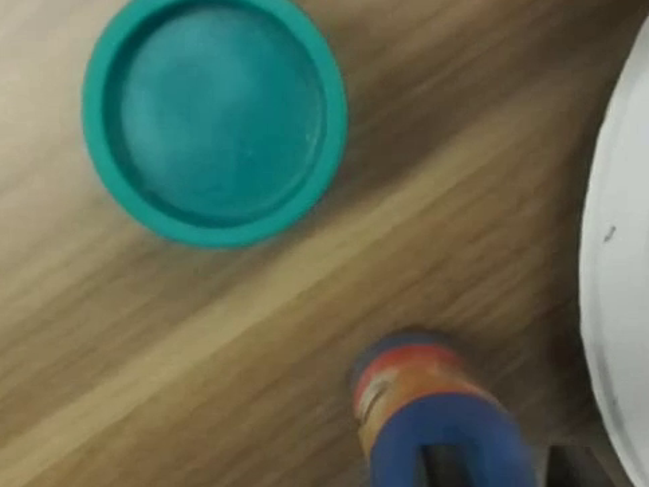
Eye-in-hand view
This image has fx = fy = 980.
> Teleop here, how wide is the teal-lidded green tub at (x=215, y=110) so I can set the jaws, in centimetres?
Roughly 5.0 cm.
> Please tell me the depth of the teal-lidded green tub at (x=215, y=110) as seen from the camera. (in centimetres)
Roughly 19.3 cm.
